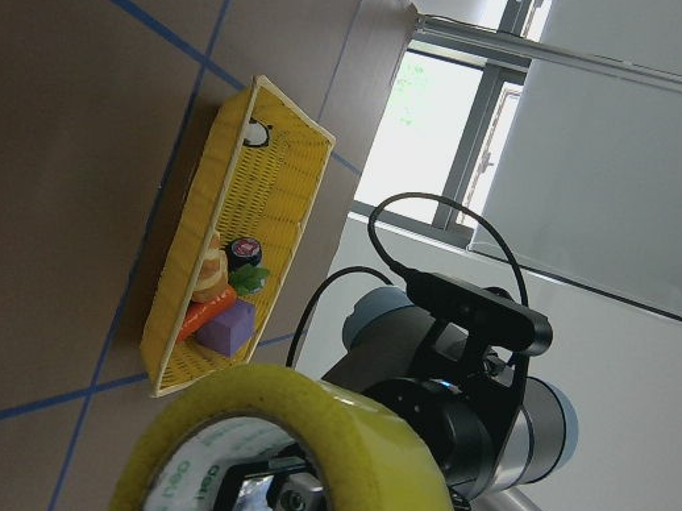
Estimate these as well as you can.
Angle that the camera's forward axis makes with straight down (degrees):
75
